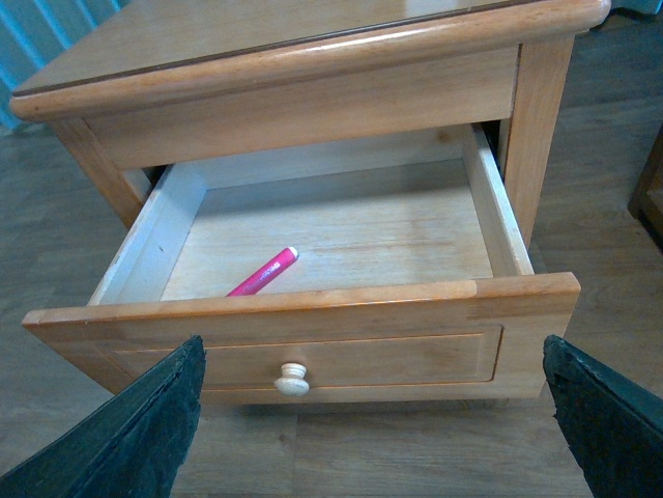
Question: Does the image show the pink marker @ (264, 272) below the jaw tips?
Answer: No

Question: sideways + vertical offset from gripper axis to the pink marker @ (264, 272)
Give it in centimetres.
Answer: Left by 7.7 centimetres; down by 15.3 centimetres

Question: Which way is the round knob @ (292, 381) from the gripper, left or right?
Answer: Left

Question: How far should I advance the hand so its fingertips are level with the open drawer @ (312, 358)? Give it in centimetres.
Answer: 14.4 centimetres

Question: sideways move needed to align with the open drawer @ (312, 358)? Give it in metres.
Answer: Left by 0.023 metres

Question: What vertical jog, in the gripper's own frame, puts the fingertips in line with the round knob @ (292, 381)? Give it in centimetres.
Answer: Down by 15.3 centimetres

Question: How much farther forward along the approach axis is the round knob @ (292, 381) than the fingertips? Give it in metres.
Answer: 0.130 metres

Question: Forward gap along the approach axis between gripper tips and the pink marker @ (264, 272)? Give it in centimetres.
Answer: 27.3 centimetres

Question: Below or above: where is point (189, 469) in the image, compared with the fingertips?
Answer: Below

